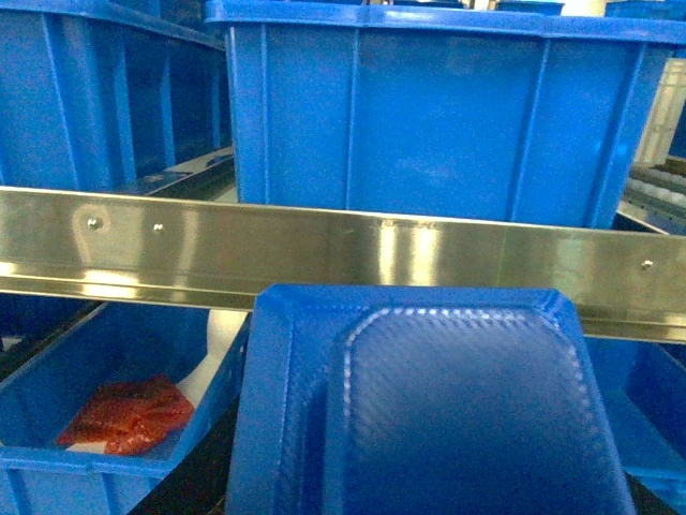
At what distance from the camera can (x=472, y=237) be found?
1.022 ft

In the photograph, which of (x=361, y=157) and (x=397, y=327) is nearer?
(x=397, y=327)

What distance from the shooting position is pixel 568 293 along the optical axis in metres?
0.345

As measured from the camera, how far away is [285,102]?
31.7 cm

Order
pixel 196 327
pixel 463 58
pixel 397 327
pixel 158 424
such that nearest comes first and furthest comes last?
pixel 397 327, pixel 463 58, pixel 158 424, pixel 196 327

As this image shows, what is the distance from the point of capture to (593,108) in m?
0.317

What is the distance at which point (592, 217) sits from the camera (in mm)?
348

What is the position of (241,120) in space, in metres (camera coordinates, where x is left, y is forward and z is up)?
(0.083, 0.322, 0.111)

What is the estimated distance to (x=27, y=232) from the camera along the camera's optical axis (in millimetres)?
333

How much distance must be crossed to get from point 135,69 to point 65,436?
71.8cm

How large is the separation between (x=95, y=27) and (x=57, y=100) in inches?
2.53

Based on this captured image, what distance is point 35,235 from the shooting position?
335mm

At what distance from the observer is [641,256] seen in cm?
33.4

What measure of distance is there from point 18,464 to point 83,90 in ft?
1.611

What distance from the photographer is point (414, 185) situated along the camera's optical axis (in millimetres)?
341

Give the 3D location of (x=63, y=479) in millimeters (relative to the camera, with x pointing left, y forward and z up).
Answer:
(374, 560, -273)

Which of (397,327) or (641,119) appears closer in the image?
(397,327)

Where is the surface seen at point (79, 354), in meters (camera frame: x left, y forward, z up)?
(0.553, 0.874, -0.174)

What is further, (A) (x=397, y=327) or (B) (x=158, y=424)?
(B) (x=158, y=424)

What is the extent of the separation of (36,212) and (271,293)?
0.339m

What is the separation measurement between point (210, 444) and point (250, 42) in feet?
0.988

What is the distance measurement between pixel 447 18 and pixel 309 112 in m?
0.112

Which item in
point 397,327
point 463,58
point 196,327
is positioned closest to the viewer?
point 397,327
